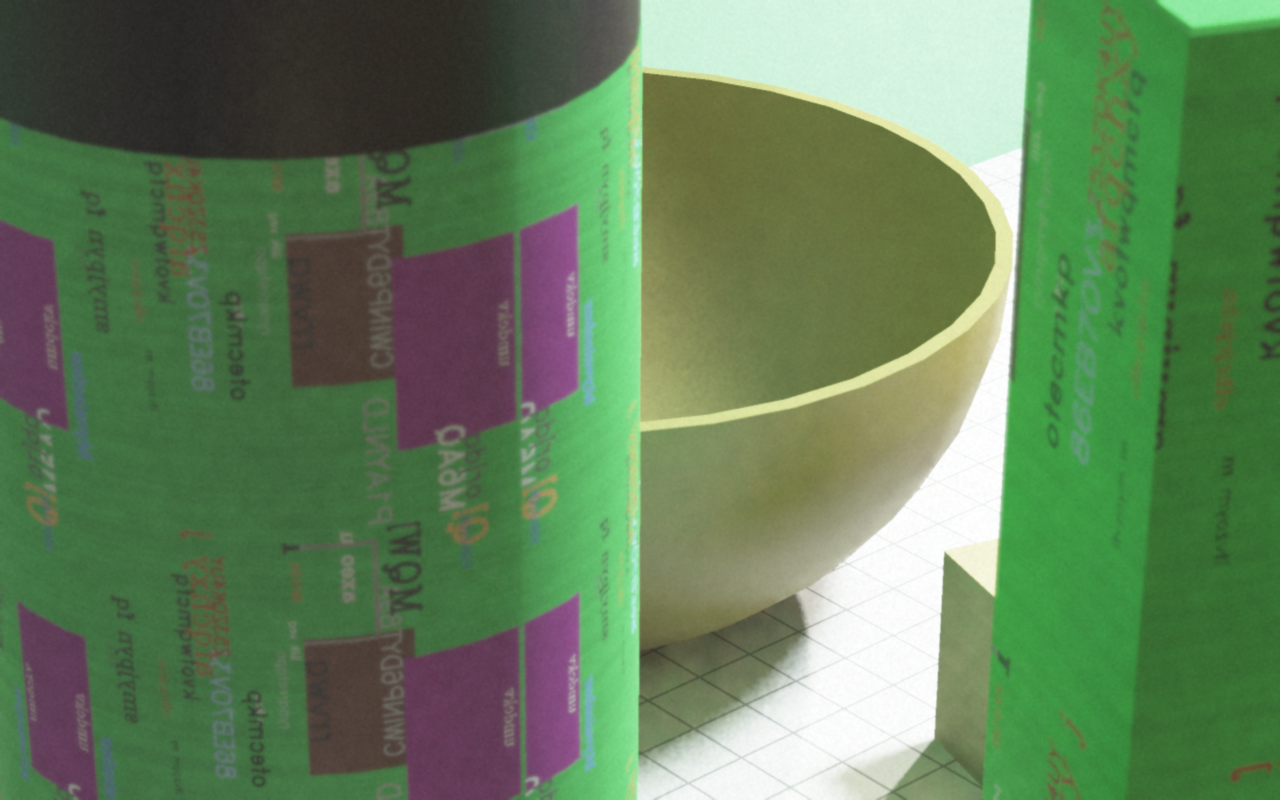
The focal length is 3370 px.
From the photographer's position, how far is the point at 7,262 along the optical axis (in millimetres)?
400

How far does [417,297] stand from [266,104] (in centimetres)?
3.0

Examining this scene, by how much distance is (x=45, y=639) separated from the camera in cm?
42.3

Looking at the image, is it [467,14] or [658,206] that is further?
[658,206]

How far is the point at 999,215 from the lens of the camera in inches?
23.28

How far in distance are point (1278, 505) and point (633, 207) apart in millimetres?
92

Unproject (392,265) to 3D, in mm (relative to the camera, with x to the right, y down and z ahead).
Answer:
(-29, -16, 389)

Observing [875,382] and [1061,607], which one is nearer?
[1061,607]

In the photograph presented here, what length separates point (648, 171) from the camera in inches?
25.90

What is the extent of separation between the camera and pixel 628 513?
17.27 inches

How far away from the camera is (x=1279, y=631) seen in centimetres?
38.4

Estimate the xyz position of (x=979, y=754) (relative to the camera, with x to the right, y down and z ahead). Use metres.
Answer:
(0.055, 0.057, 0.547)

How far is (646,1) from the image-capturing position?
694mm

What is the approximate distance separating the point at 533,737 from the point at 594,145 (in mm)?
78

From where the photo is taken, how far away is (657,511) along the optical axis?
20.71 inches

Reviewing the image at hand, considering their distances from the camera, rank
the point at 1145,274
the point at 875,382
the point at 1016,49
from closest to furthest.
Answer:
the point at 1145,274, the point at 875,382, the point at 1016,49

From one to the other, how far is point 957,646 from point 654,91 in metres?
0.154

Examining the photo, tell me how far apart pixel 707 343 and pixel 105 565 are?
25.6 cm

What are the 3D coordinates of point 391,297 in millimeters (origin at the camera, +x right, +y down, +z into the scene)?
(-29, -12, 391)

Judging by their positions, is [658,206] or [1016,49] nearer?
[658,206]

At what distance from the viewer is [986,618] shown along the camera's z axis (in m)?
0.536

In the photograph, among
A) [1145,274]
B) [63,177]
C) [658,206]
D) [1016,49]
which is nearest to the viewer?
[1145,274]
